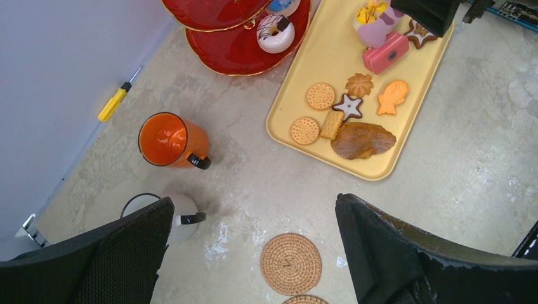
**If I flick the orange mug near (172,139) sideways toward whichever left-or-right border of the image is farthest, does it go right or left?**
right

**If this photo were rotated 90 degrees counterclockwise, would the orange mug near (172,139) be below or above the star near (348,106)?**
below

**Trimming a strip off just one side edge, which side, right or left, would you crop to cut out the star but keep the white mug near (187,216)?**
right

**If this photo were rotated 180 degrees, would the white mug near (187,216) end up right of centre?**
yes

